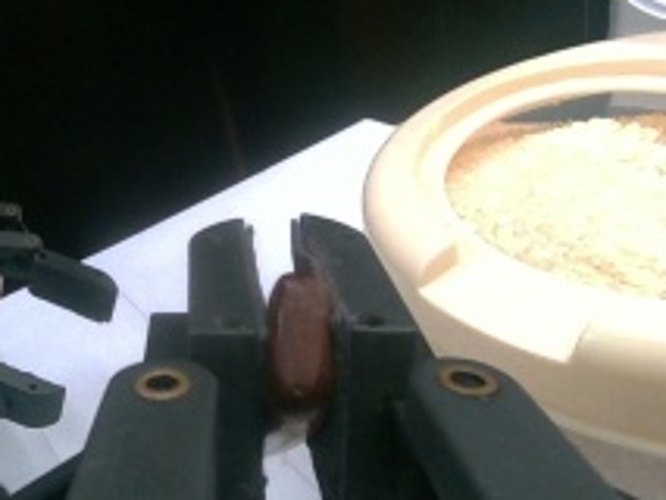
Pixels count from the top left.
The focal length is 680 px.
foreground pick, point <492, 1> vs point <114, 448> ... point <114, 448>
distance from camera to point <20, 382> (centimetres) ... 23.6
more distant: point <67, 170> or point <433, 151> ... point <67, 170>
